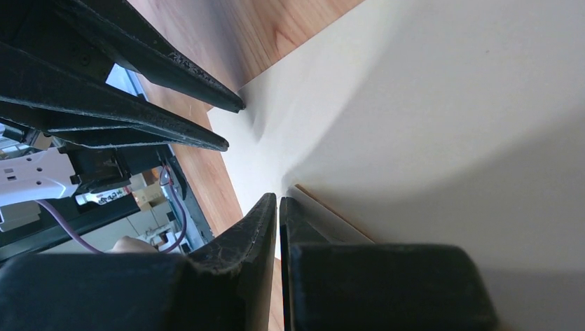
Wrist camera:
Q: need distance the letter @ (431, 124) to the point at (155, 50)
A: 11.3 cm
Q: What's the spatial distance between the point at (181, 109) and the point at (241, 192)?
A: 13.3 cm
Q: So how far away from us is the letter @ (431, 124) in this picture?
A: 7.1 cm
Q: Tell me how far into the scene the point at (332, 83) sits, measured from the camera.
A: 9.4 cm
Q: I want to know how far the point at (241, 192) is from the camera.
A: 22.4 cm
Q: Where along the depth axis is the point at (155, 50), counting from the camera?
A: 12.5 cm
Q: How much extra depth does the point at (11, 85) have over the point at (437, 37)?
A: 3.6 cm
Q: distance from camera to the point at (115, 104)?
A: 11.7 cm
